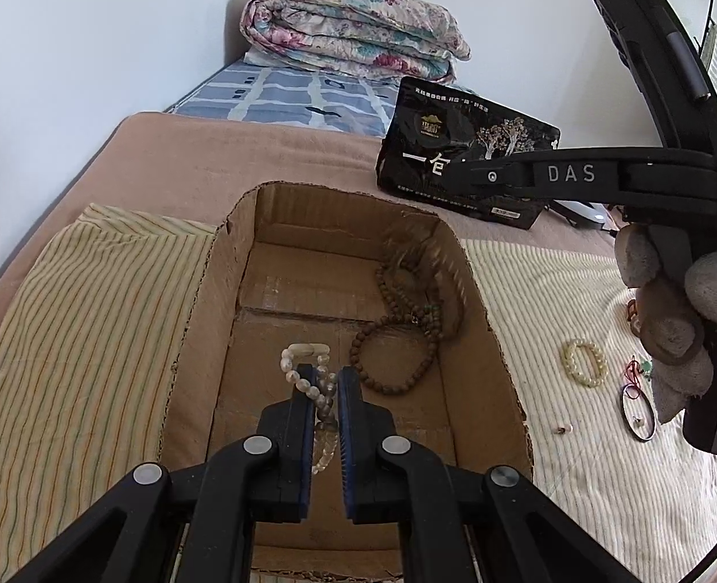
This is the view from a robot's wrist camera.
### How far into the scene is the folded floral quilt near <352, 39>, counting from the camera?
0.914 metres

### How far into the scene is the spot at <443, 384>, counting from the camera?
0.247 metres

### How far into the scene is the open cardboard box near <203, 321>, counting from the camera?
0.180 metres

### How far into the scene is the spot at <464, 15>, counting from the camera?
1.192 metres

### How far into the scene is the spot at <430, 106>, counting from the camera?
0.380 metres

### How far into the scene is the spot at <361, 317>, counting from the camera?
0.268 metres

